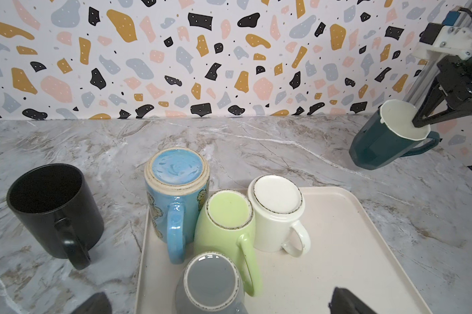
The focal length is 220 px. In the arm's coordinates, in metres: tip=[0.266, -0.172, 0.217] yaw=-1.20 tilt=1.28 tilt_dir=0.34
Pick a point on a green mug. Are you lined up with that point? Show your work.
Green mug: at (224, 232)
Where the gripper would land if it went straight down: below the image
Offset right in the image ≈ 0.015 m
Offset up in the image ≈ 0.104 m
Image right, in the arm's axes = (cos(yaw), sin(yaw)) = (cos(-1.20), sin(-1.20)) = (0.362, -0.932)
Image up, in the arm's axes = (-sin(yaw), cos(yaw)) = (0.932, 0.362)
Move = offset right · image right + offset up · image up = 0.015 · (0.362, -0.932) + 0.104 · (0.932, 0.362) = (0.102, 0.024) m
Target = tip + move = (0.266, -0.172) + (0.102, 0.024) = (0.368, -0.148) m
Length of the move = √(0.102² + 0.024²) = 0.105 m
Lined up (within 0.02 m)? 0.105 ≥ 0.02, so no
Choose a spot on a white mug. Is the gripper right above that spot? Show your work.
White mug: at (275, 196)
Where the gripper would land if it went straight down: below the image
Offset right in the image ≈ 0.088 m
Offset up in the image ≈ 0.172 m
Image right, in the arm's axes = (cos(yaw), sin(yaw)) = (cos(-1.20), sin(-1.20)) = (0.362, -0.932)
Image up, in the arm's axes = (-sin(yaw), cos(yaw)) = (0.932, 0.362)
Move = offset right · image right + offset up · image up = 0.088 · (0.362, -0.932) + 0.172 · (0.932, 0.362) = (0.192, -0.020) m
Target = tip + move = (0.266, -0.172) + (0.192, -0.020) = (0.458, -0.192) m
Length of the move = √(0.192² + (-0.020)²) = 0.193 m
Lined up (within 0.02 m)? 0.193 ≥ 0.02, so no
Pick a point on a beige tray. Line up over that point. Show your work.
Beige tray: at (351, 259)
Where the gripper would land if it went straight down: below the image
Offset right in the image ≈ 0.224 m
Offset up in the image ≈ 0.134 m
Image right, in the arm's axes = (cos(yaw), sin(yaw)) = (cos(-1.20), sin(-1.20)) = (0.362, -0.932)
Image up, in the arm's axes = (-sin(yaw), cos(yaw)) = (0.932, 0.362)
Move = offset right · image right + offset up · image up = 0.224 · (0.362, -0.932) + 0.134 · (0.932, 0.362) = (0.206, -0.160) m
Target = tip + move = (0.266, -0.172) + (0.206, -0.160) = (0.472, -0.332) m
Length of the move = √(0.206² + (-0.160)²) = 0.261 m
Already lined up (within 0.02 m)? 0.261 ≥ 0.02, so no
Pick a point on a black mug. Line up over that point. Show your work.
Black mug: at (50, 201)
Where the gripper would land if it went straight down: below the image
Offset right in the image ≈ -0.224 m
Offset up in the image ≈ 0.172 m
Image right, in the arm's axes = (cos(yaw), sin(yaw)) = (cos(-1.20), sin(-1.20)) = (0.362, -0.932)
Image up, in the arm's axes = (-sin(yaw), cos(yaw)) = (0.932, 0.362)
Move = offset right · image right + offset up · image up = -0.224 · (0.362, -0.932) + 0.172 · (0.932, 0.362) = (0.079, 0.271) m
Target = tip + move = (0.266, -0.172) + (0.079, 0.271) = (0.345, 0.099) m
Length of the move = √(0.079² + 0.271²) = 0.282 m
Already lined up (within 0.02 m)? 0.282 ≥ 0.02, so no
